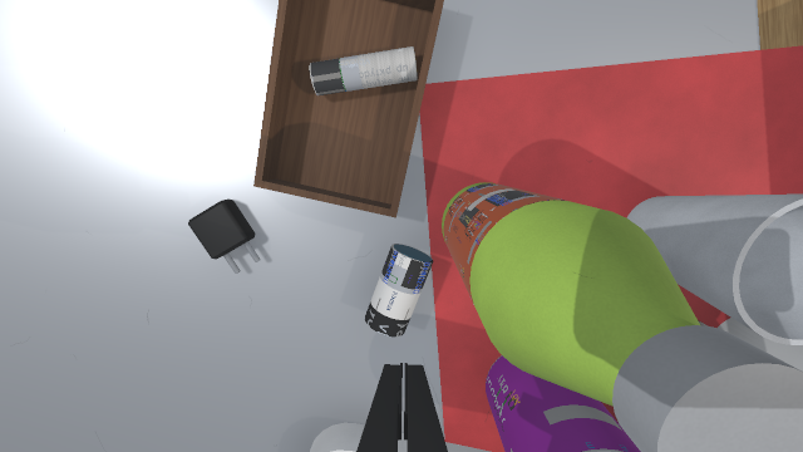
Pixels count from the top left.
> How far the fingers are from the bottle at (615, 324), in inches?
3.9
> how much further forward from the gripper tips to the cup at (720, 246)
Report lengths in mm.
28
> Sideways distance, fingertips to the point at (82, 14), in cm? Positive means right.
-23.0
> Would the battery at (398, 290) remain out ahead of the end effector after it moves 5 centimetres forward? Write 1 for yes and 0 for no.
1
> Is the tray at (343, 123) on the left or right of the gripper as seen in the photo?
left
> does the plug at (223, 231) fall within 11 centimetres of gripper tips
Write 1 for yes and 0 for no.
0
